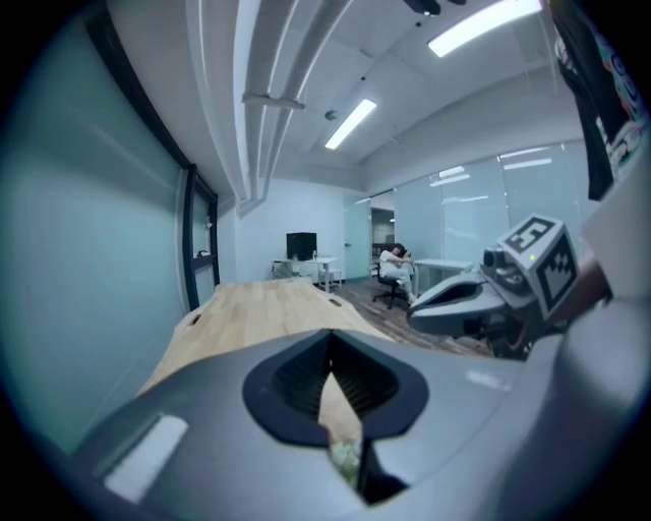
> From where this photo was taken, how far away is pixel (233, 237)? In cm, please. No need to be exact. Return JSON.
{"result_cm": 214}
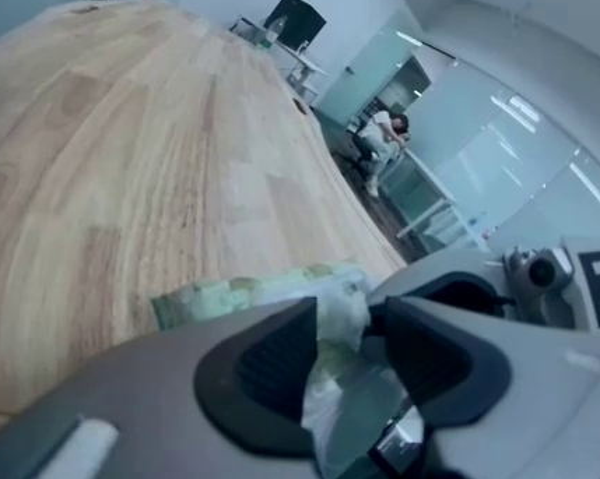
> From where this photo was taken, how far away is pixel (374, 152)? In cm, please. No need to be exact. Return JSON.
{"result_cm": 220}
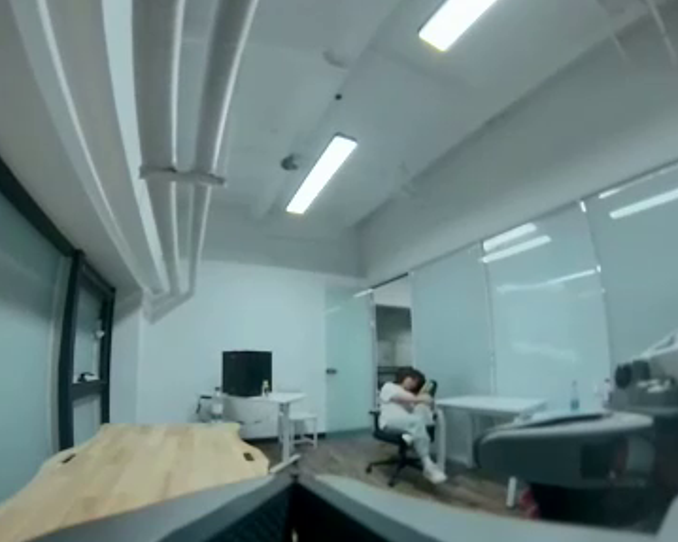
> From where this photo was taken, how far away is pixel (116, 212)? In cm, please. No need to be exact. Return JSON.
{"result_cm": 148}
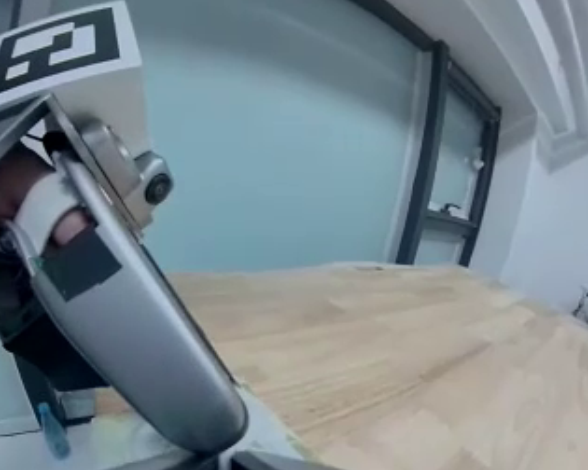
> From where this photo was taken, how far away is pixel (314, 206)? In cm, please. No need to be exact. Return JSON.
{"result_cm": 122}
